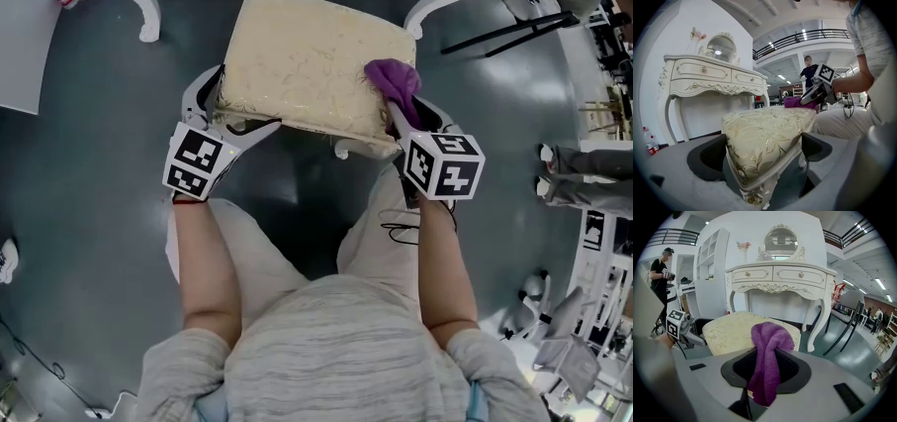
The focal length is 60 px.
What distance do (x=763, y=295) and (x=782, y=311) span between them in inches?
14.63

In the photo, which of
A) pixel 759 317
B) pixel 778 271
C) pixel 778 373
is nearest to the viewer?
pixel 778 373

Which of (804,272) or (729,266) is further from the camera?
(729,266)

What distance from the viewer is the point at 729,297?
590 mm

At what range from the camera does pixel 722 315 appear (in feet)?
3.701

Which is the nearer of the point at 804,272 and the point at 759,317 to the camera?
the point at 759,317

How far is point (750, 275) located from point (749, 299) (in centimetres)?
53.2

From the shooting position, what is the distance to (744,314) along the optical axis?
297 mm

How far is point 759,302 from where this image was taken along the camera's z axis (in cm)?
98.8

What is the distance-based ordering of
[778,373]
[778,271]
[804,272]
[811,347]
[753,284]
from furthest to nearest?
[811,347] → [753,284] → [778,271] → [804,272] → [778,373]

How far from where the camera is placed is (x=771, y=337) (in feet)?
0.369

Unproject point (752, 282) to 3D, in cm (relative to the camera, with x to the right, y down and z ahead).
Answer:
(-10.8, -28.6, 46.7)

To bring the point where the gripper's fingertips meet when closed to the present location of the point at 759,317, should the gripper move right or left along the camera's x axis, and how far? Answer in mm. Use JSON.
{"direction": "left", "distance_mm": 24}

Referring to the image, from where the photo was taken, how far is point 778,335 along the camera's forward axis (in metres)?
0.113

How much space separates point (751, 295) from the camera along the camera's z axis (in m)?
0.982

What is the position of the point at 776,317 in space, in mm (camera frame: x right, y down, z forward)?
(162, 6, 1003)

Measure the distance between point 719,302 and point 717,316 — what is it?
0.274m

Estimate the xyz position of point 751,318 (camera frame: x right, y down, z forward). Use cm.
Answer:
(-6.2, 0.9, 26.2)

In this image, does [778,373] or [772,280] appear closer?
[778,373]

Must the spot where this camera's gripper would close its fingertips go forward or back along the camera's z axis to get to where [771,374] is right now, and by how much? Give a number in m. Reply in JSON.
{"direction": "back", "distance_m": 0.021}

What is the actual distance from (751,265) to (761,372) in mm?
612

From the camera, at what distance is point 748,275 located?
0.447 meters

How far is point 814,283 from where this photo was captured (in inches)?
12.79

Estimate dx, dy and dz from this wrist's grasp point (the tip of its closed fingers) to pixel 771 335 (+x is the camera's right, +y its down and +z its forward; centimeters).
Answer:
(1.7, -1.6, 0.9)

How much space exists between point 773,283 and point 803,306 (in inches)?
24.22

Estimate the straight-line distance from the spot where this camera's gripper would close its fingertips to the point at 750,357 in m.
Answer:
0.031

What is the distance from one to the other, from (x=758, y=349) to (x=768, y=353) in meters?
0.019
